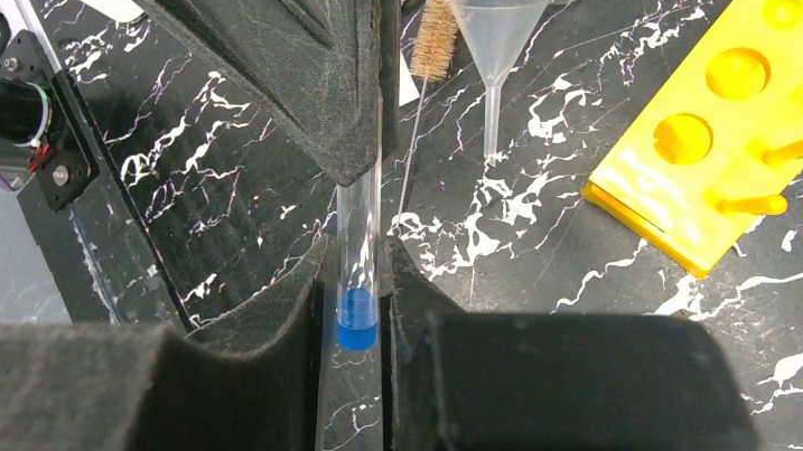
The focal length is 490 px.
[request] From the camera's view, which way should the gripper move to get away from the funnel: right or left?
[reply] left
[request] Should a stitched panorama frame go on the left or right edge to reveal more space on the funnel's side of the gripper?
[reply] right
